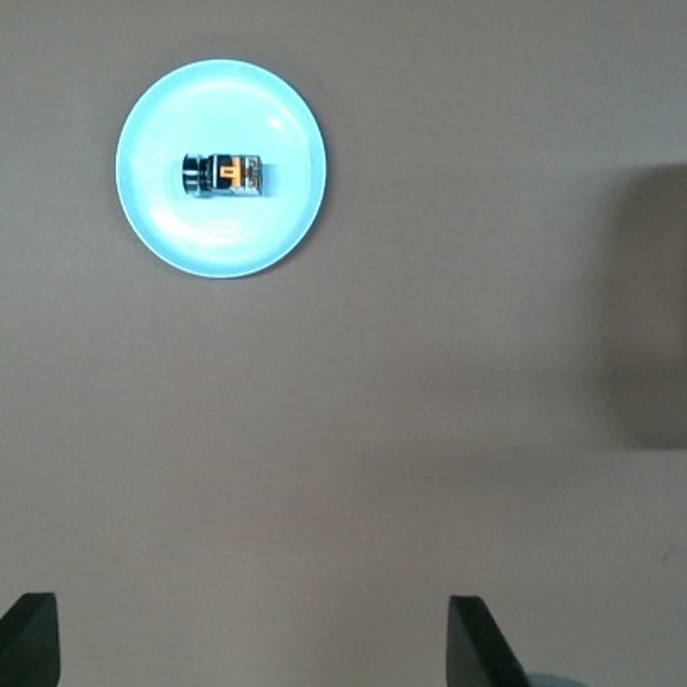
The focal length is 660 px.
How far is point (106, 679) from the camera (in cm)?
67.0
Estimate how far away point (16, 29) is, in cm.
58.6
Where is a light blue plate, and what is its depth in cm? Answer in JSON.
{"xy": [215, 106], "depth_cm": 58.1}
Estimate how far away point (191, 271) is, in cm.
59.3
